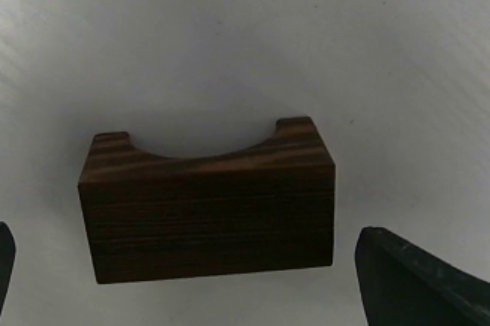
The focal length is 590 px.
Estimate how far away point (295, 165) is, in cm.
13.3
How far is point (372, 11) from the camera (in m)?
0.149
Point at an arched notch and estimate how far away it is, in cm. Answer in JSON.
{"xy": [207, 204], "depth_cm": 13.6}
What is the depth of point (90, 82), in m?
0.154
